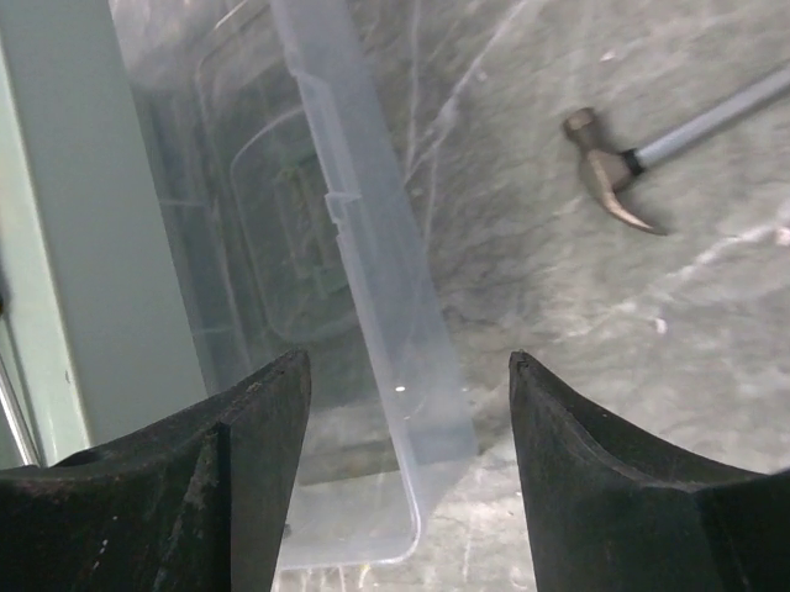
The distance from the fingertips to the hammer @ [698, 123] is two hundred fourteen millimetres.
